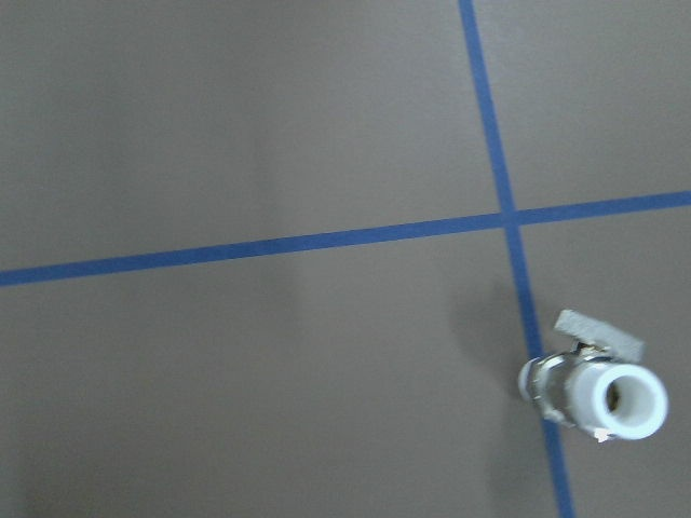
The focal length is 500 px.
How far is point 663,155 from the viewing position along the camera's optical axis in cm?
35.6

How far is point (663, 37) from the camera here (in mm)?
367

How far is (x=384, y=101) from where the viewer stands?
378 millimetres

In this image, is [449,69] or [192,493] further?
[449,69]

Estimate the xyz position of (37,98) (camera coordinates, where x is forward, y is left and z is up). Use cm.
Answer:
(39.3, 24.3, 12.8)

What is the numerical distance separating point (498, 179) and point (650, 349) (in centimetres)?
15.7

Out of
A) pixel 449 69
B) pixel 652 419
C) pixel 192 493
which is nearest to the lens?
pixel 652 419

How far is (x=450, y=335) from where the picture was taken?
0.35 metres

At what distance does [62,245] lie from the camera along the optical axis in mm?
376

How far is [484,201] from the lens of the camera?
1.192ft

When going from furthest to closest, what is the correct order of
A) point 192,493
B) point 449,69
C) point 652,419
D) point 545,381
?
point 449,69, point 192,493, point 545,381, point 652,419

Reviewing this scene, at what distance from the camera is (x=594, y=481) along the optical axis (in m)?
0.34

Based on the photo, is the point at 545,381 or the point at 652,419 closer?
the point at 652,419

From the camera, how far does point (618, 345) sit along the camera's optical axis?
0.32 m

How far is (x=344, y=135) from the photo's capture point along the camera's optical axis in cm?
37.7

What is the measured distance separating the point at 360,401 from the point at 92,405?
7.38 inches

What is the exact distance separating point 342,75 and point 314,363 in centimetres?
21.7

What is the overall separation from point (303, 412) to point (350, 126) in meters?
0.21

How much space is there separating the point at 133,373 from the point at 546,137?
34.3cm

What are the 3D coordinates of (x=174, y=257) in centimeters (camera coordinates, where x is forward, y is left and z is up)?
(37.1, 12.7, 0.3)

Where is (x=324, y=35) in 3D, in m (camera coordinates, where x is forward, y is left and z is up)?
(0.388, 0.016, 0.175)

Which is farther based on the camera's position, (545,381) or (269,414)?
(269,414)

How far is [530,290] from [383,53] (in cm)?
20.9
